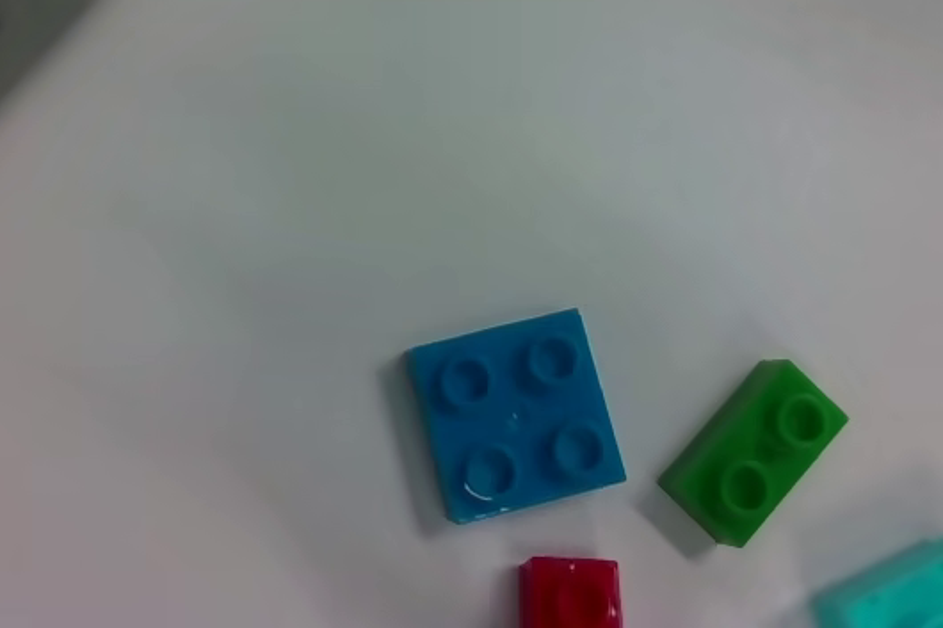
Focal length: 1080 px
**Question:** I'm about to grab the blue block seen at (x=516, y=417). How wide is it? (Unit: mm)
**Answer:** around 32 mm

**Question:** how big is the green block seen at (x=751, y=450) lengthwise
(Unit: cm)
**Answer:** around 3.2 cm

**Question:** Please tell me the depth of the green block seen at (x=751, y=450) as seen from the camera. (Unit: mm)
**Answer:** around 191 mm

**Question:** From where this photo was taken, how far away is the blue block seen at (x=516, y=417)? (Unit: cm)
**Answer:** around 19.0 cm

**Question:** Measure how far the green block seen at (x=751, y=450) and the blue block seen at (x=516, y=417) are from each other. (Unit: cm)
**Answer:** around 4.2 cm

